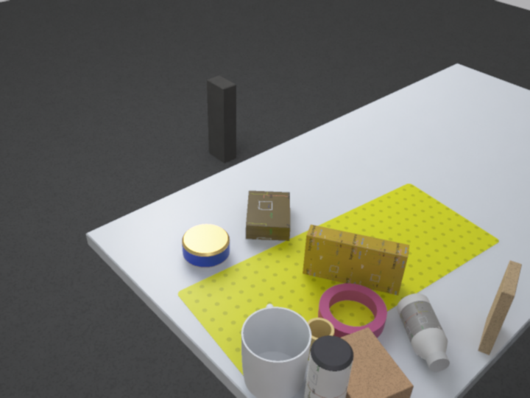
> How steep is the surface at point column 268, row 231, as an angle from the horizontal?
90 deg.
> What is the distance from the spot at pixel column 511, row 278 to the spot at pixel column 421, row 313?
13.9 centimetres.
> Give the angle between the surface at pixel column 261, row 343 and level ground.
86 deg.
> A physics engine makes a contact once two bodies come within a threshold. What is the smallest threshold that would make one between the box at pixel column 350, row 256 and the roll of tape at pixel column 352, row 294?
2.0 centimetres.
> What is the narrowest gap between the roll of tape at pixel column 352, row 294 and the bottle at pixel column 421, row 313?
1.8 centimetres.
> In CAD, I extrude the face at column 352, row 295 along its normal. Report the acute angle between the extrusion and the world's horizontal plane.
0 deg.
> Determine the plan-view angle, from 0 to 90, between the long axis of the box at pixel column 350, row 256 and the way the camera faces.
75 deg.
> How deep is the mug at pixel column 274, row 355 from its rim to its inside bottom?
9.0 centimetres.
